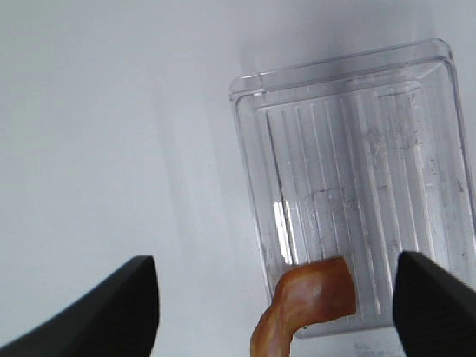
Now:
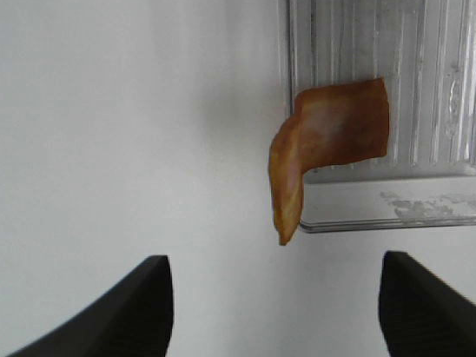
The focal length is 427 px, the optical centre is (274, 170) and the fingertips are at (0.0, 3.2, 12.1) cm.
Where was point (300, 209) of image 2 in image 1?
out of view
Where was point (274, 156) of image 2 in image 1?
[252, 345]
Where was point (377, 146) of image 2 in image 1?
[347, 306]
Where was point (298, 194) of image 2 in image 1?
out of view
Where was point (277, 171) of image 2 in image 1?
[257, 355]
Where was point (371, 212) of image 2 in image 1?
out of view
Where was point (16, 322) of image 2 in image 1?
out of view
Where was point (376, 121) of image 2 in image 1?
[343, 288]
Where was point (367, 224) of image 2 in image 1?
out of view
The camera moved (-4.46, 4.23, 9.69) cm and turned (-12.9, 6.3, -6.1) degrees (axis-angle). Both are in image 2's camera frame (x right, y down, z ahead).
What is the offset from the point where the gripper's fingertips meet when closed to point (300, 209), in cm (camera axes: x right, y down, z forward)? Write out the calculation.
In image 1: out of view, so can't triangulate
Depth by eye ≈ 17.8 cm
Right of the camera = (x − centre x) × depth ÷ focal length = (300 − 274) × 17.8 ÷ 427 = 1.1 cm
Down from the camera = (y − centre y) × depth ÷ focal length = (209 − 170) × 17.8 ÷ 427 = 1.6 cm
From the fingertips = (right, down, depth) − fingertips = (1.1, 1.6, 17.8) − (0.0, 3.2, 12.1) = (1.1, -1.6, 5.7) cm
Would the fingertips close on that exact spot? no
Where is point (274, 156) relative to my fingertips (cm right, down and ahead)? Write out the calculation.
In image 1: (252, 345)
Lens distortion: small
With the camera's turn undone = (252, 345) rotated by (12.9, -6.3, 6.1) degrees = (194, 237)
Disparity in y = 237 − 156 = 81 px
Pixels from centre = 237 − 170 = 67 px
Depth = (focal length × move down − pixels from centre × move ahead) ÷ disparity = (427 × 4.23 − 67 × 9.69) ÷ 81 = (1806.21 − 649.23) ÷ 81 = 1156.98 ÷ 81 = 14.3 cm
Right of the camera = (x − centre x) × depth ÷ focal length = (274 − 274) × 14.3 ÷ 427 = 0.0 cm
Down from the camera = (y − centre y) × depth ÷ focal length = (156 − 170) × 14.3 ÷ 427 = -0.5 cm
From the fingertips = (right, down, depth) − fingertips = (0.0, -0.5, 14.3) − (0.0, 3.2, 12.1) = (0.0, -3.7, 2.2) cm
Would the fingertips close on that exact spot? no
